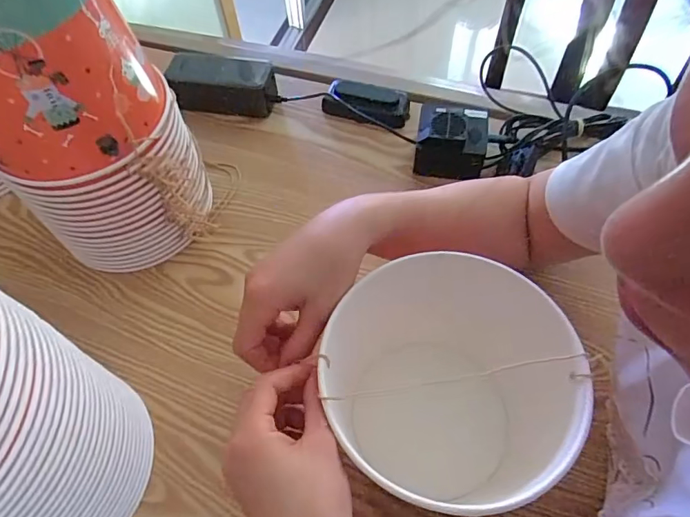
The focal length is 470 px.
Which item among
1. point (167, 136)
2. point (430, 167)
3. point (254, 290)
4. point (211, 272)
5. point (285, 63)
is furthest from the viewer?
point (285, 63)

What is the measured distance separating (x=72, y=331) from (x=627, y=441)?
49.5 cm

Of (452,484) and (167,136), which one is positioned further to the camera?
(167,136)

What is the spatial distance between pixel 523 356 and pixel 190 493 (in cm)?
30.2

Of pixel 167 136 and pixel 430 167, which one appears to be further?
pixel 430 167

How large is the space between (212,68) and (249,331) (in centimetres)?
40.4

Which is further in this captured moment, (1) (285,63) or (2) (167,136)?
(1) (285,63)

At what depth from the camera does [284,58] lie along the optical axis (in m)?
0.678

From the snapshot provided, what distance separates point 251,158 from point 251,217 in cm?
8.8

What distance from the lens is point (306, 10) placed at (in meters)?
2.280

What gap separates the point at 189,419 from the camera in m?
0.411

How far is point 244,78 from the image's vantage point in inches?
23.11

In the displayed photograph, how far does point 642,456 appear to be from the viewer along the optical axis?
0.339 m

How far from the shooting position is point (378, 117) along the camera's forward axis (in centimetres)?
58.7

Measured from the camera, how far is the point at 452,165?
21.24 inches

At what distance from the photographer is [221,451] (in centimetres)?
39.6

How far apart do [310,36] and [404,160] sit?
2081 millimetres

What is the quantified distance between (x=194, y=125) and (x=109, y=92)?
256 mm

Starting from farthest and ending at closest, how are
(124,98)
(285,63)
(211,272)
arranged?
(285,63)
(211,272)
(124,98)

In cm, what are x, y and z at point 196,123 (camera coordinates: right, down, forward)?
(-18.9, -17.4, 60.2)

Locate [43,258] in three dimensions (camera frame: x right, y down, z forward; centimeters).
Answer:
(-32.3, 0.0, 50.3)

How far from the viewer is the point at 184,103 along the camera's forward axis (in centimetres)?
59.6

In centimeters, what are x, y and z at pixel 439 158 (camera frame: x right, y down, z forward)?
(10.7, -11.3, 53.0)
